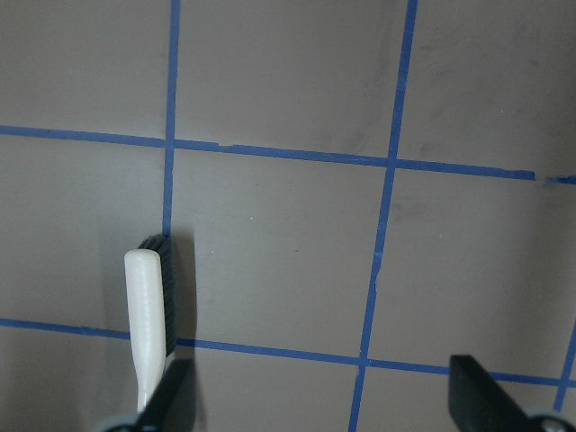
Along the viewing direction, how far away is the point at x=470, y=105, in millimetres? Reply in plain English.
Maybe 432 millimetres.

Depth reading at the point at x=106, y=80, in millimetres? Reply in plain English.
Close to 448 millimetres.

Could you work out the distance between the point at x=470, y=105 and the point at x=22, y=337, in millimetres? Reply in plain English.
The distance is about 595 millimetres.

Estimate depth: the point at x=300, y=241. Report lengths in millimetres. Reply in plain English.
I'd say 472 millimetres.

